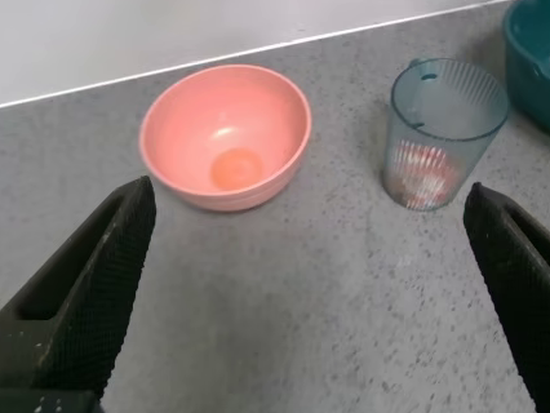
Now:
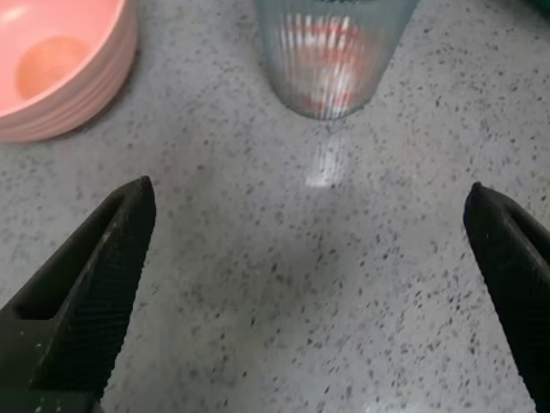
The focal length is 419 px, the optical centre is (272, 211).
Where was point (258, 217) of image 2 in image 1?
[377, 273]
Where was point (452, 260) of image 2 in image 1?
hidden
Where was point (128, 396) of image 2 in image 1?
[287, 389]
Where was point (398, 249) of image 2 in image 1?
[478, 301]
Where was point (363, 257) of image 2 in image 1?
[453, 304]
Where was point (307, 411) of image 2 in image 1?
[418, 409]
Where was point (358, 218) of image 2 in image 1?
[448, 278]
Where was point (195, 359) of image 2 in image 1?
[335, 366]
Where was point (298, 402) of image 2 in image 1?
[411, 402]
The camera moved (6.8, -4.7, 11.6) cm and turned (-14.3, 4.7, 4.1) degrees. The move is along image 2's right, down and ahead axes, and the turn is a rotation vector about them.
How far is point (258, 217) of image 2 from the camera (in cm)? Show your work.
Match in image 1: (377, 273)
Lens distortion: small
With the camera's turn undone = (377, 273) rotated by (14.3, -4.7, -4.1) degrees = (341, 161)
Parallax in x = 341 - 258 = 83 px
Pixels from centre = 341 - 272 = 69 px
Depth = (focal length × move right - pixels from centre × move ahead) / parallax = (419 × 6.8 - 69 × 11.6) / 83 = (2849.2 - 800.4) / 83 = 2048.8 / 83 = 24.7 cm
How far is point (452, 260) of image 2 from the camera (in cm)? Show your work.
Match in image 1: hidden, so can't triangulate
Depth ≈ 23.2 cm
